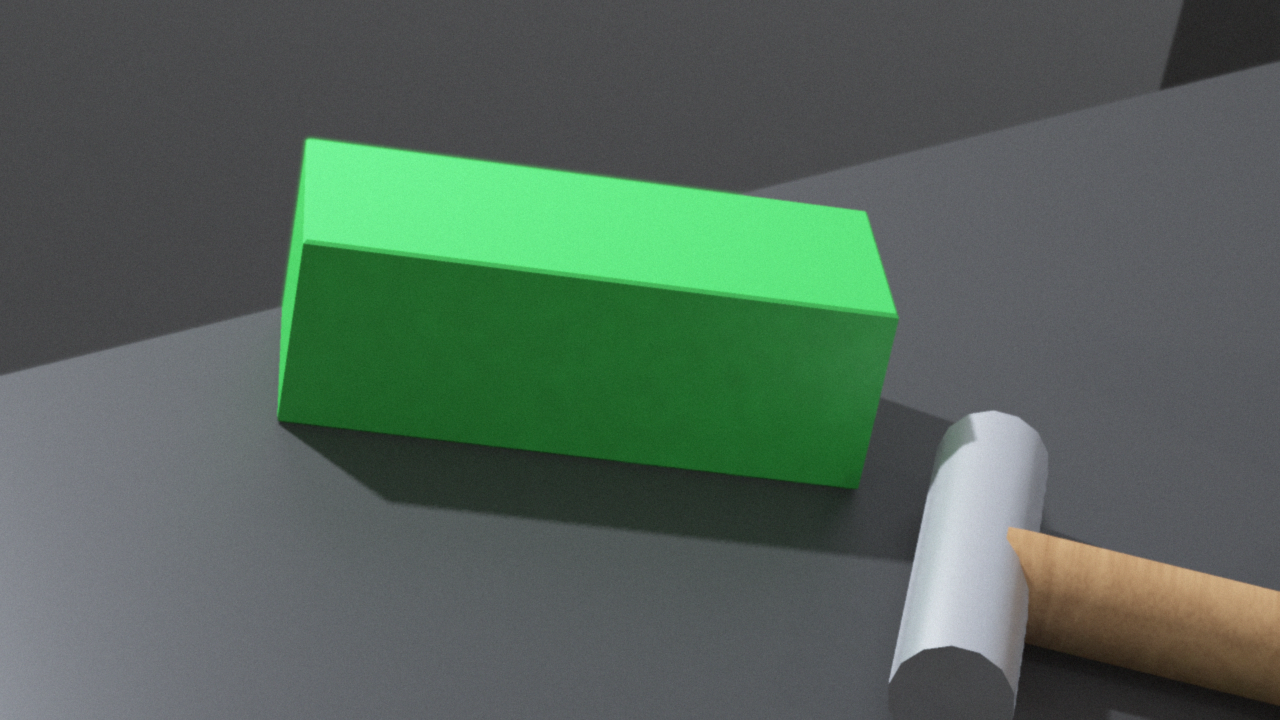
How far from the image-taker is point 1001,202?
97.0 centimetres

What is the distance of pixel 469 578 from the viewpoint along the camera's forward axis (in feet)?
2.42

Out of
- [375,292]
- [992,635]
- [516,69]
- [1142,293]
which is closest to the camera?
[992,635]

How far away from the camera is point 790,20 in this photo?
121.14 inches

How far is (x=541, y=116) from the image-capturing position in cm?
278.4

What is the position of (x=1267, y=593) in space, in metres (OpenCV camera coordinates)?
(0.139, 0.052, 0.743)

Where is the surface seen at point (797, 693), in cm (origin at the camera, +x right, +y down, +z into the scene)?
(3.4, 7.2, 72.0)

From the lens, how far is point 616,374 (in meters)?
0.78

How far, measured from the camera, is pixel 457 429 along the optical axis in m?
0.79

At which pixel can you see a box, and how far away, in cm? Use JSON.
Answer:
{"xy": [583, 316], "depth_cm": 77.5}

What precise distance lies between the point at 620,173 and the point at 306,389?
76.39 inches

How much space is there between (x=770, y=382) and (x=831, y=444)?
23 millimetres

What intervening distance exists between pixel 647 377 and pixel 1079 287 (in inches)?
7.45

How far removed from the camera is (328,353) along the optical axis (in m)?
0.78

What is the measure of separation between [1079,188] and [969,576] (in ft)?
0.95

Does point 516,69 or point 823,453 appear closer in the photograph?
point 823,453

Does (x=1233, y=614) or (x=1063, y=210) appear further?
(x=1063, y=210)

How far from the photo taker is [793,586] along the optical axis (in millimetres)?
759
